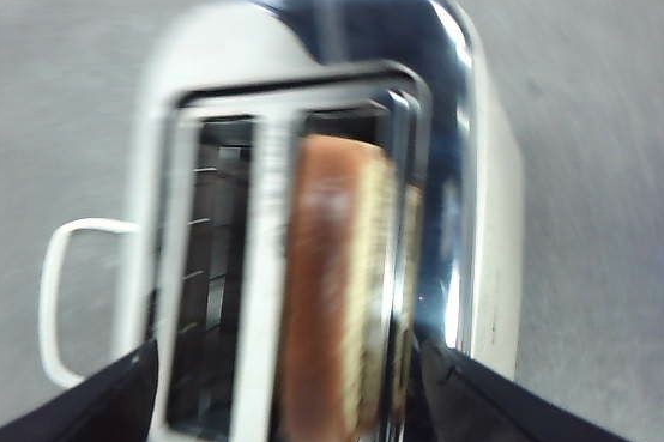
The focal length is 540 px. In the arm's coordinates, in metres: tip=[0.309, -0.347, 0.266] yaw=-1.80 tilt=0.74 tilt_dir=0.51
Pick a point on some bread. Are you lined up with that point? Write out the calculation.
Bread: at (331, 306)
Where the gripper would land, going straight down: (291, 356)
Offset right in the image ≈ -0.011 m (as if seen from straight overhead; perspective puts the point's pixel right of the landing spot)
Offset up in the image ≈ 0.015 m
Image right, in the arm's axes = (cos(yaw), sin(yaw)) = (cos(-1.80), sin(-1.80)) = (-0.227, -0.974)
Image up, in the arm's axes = (-sin(yaw), cos(yaw)) = (0.974, -0.227)
Move = offset right × image right + offset up × image up = -0.011 × (-0.227, -0.974) + 0.015 × (0.974, -0.227) = (0.017, 0.007) m
New position = tip + move = (0.309, -0.347) + (0.017, 0.007) = (0.326, -0.340) m
Distance to move = √(0.017² + 0.007²) = 0.018 m
Lined up (within 0.02 m)? 0.018 < 0.02, so yes
